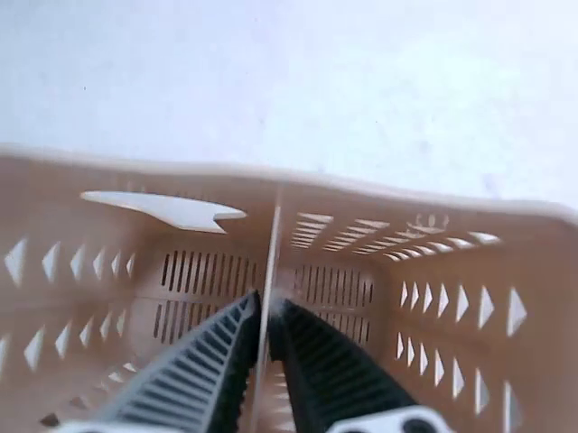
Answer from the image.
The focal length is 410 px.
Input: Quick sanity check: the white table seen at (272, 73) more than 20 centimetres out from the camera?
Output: yep
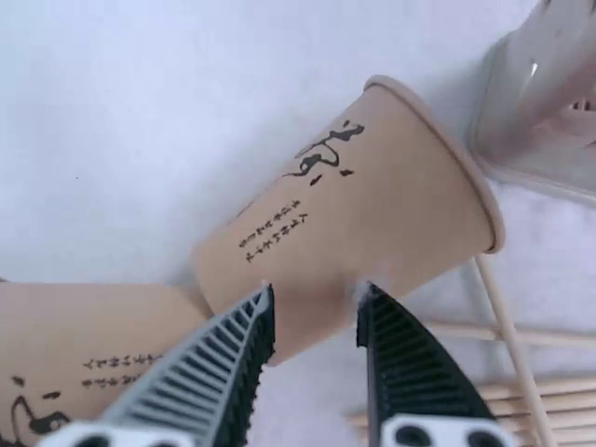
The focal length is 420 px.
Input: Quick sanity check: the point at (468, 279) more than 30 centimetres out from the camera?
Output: nope
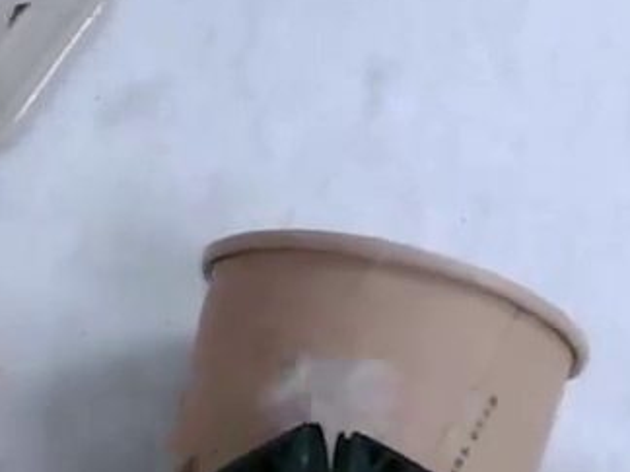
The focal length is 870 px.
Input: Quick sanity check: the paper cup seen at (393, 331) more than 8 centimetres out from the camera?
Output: yep
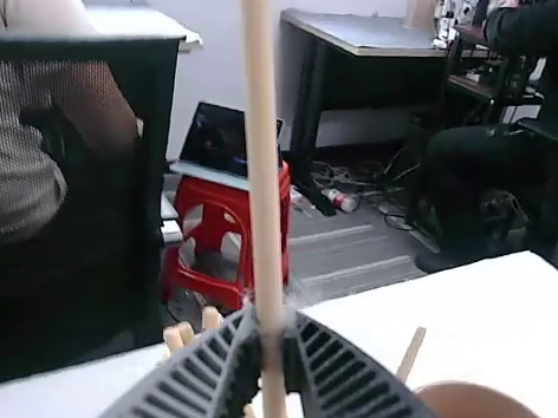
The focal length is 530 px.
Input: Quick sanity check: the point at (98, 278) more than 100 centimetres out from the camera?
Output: nope
